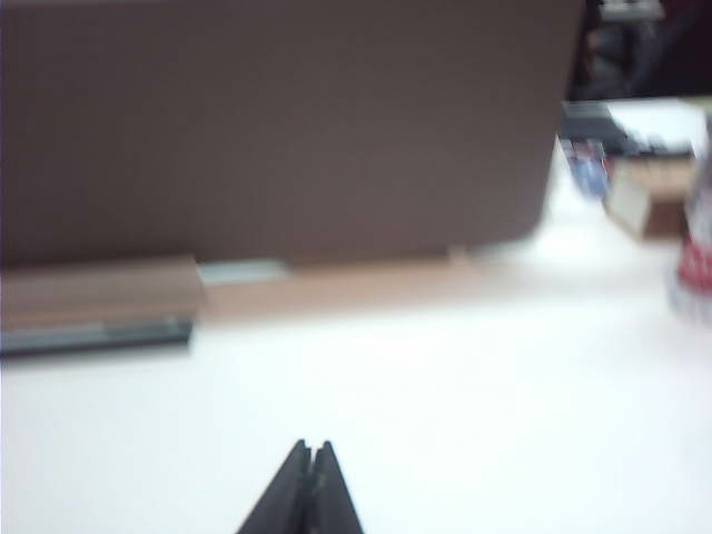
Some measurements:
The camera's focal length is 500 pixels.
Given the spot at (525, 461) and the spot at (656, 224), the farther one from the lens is the spot at (656, 224).
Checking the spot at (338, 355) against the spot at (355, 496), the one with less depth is the spot at (355, 496).
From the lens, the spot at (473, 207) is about 62 cm away.
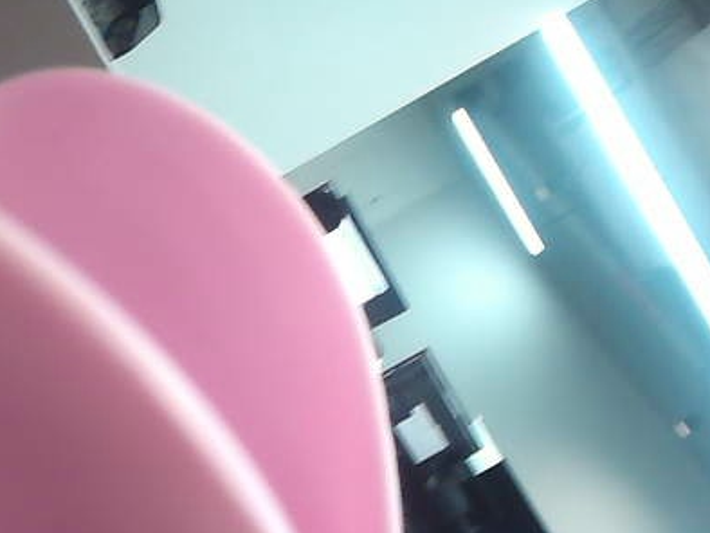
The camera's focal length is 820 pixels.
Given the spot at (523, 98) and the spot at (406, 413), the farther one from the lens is the spot at (523, 98).
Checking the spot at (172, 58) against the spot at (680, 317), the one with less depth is the spot at (172, 58).
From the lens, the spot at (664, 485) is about 458 cm away.
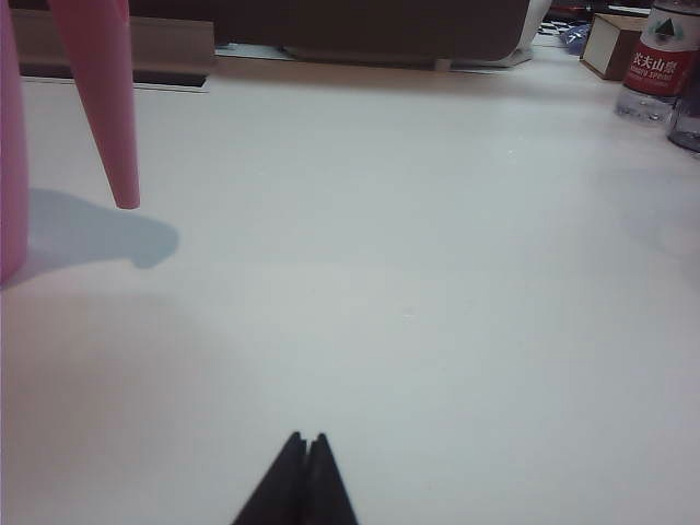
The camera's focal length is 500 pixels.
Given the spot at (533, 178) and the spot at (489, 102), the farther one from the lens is the spot at (489, 102).
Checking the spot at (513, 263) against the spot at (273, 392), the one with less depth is the spot at (273, 392).
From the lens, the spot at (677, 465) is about 24 cm away.
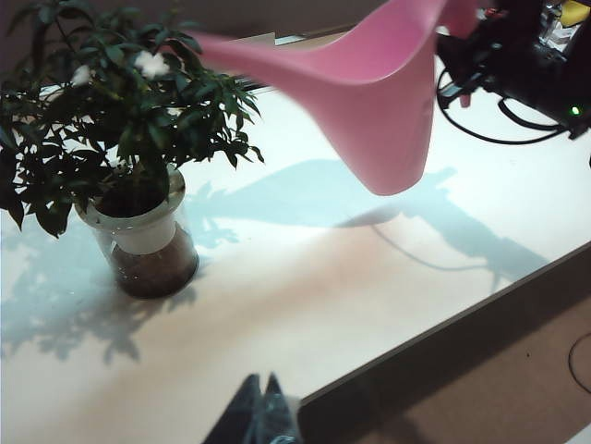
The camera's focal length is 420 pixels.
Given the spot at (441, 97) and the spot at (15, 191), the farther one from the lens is the spot at (441, 97).
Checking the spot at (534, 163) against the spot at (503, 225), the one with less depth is the spot at (503, 225).
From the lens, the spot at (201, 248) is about 57 cm away.
